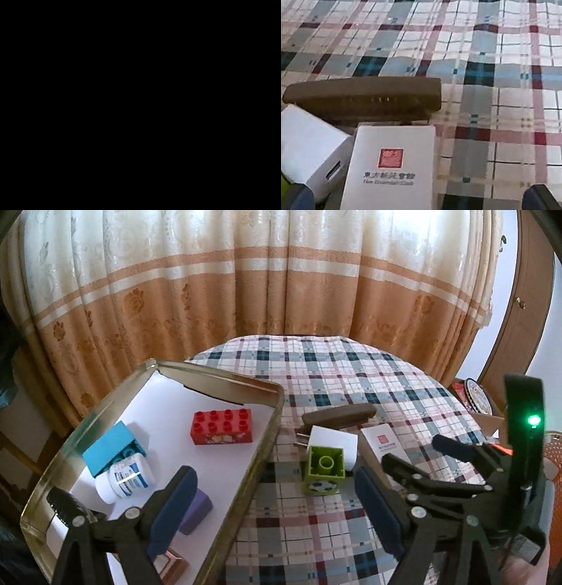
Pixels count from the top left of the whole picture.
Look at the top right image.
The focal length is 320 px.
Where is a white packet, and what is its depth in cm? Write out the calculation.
Pixel: (390, 196)
Opposite edges: (340, 204), (437, 206)
Size in the image = sqrt((437 - 340)**2 + (206 - 204)**2) = 97 px
Actual size ~ 4.3 cm
Distance = focal length * actual size / size in the image = 320 * 4.3 / 97 = 14.2 cm
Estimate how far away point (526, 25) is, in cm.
25.3
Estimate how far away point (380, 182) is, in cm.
14.2
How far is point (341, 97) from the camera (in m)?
0.19
